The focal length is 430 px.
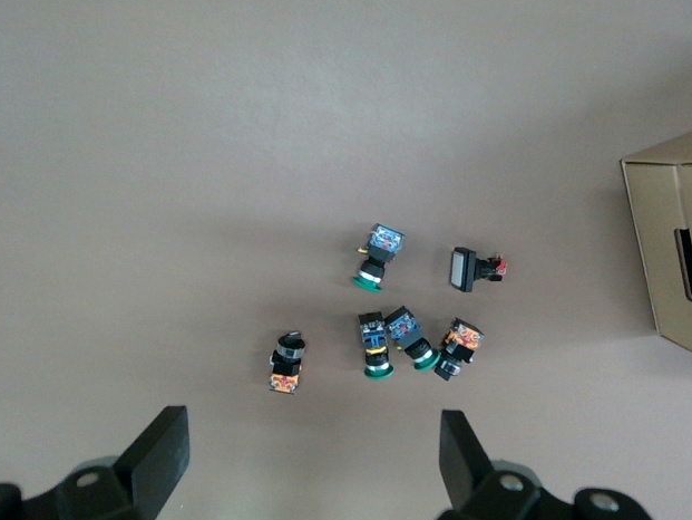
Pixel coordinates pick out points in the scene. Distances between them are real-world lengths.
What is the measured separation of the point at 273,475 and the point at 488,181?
49.3 cm

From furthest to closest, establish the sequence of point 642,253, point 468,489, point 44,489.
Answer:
point 44,489 → point 642,253 → point 468,489

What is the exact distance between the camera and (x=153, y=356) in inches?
22.01

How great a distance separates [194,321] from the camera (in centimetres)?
55.0

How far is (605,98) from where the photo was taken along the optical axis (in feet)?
1.651

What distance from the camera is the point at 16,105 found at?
0.486 meters

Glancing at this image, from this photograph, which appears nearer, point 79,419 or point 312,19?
point 312,19

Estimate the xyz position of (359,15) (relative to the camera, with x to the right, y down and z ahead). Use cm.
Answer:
(1.5, -27.1, 47.6)

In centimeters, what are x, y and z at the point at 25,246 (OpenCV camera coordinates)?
(-39.2, -1.7, 52.2)

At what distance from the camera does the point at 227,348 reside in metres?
0.560

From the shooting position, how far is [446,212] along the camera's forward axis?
529 millimetres

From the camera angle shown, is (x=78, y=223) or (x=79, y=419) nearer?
(x=78, y=223)

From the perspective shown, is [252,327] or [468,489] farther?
[252,327]

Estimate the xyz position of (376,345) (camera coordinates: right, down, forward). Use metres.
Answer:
(0.037, 0.104, 0.528)

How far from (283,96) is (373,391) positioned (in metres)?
0.389

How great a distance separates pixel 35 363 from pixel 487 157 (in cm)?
63.0

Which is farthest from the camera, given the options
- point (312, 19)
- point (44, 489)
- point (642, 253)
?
point (44, 489)

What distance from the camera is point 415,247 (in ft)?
1.761

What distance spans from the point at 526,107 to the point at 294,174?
28.4cm

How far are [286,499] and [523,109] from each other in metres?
0.607

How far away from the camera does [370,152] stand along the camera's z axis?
0.510 metres

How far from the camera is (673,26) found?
19.23 inches

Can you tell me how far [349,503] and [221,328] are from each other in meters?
0.319
